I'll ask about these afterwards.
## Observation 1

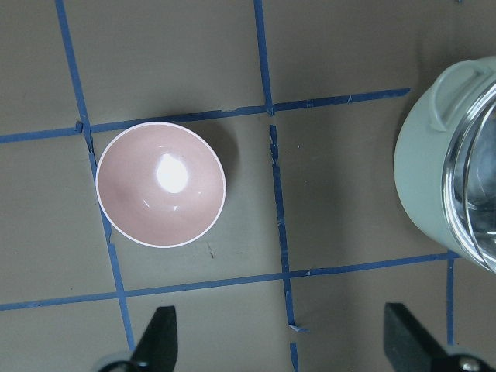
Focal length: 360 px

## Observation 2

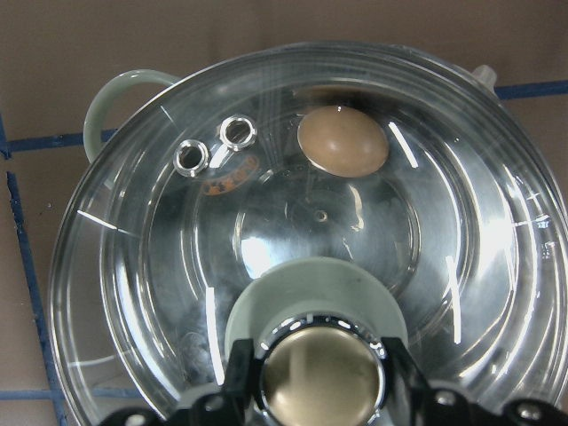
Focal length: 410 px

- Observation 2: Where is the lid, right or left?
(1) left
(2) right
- 1
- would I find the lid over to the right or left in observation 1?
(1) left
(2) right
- 2
